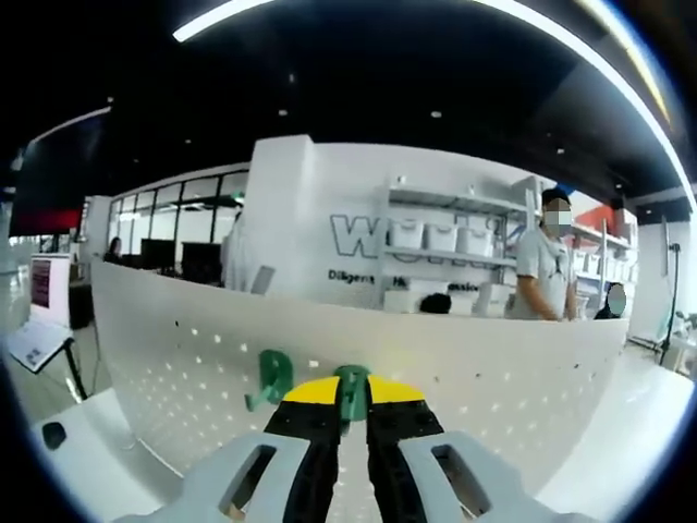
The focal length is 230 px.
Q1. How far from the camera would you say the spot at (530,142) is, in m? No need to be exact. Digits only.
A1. 1.71

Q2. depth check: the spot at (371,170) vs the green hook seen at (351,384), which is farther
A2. spot at (371,170)

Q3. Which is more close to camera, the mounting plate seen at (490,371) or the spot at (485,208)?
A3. mounting plate seen at (490,371)

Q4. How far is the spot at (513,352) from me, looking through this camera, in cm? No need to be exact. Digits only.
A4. 12

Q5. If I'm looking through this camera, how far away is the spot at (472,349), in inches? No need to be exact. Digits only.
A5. 5

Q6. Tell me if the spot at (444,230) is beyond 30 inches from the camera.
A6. yes

